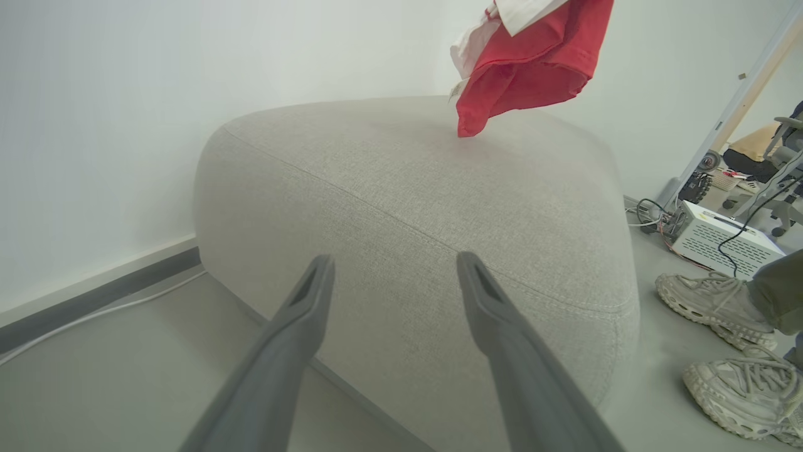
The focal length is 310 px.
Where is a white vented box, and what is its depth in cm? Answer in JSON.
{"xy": [698, 228], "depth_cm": 98.8}
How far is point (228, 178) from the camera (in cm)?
36.5
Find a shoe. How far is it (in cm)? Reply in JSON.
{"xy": [709, 299], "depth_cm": 75.7}
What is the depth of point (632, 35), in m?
1.063
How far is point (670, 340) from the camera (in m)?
0.712
